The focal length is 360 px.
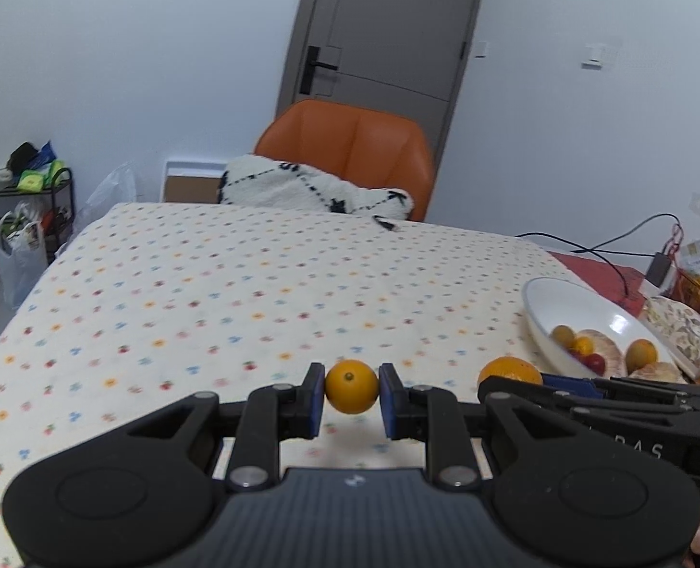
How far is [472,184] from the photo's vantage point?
152.6 cm

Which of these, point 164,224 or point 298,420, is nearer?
point 298,420

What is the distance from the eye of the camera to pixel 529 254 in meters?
0.551

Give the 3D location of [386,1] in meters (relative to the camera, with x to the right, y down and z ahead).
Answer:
(0.165, -1.318, 1.275)

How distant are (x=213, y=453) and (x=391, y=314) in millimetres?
240

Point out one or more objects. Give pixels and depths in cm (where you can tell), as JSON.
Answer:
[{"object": "dotted tablecloth", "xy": [262, 284], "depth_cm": 30.9}, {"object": "small orange fruit", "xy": [352, 385], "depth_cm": 13.5}, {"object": "patterned dish", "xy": [680, 327]}, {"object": "orange chair", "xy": [353, 149], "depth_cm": 92.4}, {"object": "white cushion", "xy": [305, 190], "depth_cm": 81.1}]

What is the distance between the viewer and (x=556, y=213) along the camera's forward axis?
1.075m

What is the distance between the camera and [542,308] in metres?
0.335

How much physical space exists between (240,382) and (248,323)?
0.061m

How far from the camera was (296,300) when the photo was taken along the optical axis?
298 mm

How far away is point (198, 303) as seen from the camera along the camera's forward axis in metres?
0.263

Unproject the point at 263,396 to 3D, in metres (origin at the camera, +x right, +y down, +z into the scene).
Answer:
(-0.025, 0.032, 0.096)

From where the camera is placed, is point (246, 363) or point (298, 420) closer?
point (298, 420)

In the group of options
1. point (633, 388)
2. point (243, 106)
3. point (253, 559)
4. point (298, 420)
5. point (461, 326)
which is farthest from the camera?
point (243, 106)

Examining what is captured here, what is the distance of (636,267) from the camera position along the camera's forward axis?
767 millimetres

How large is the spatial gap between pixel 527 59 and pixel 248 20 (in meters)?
1.194

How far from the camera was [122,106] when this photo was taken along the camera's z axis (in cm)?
122.3

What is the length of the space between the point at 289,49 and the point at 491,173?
103.7cm
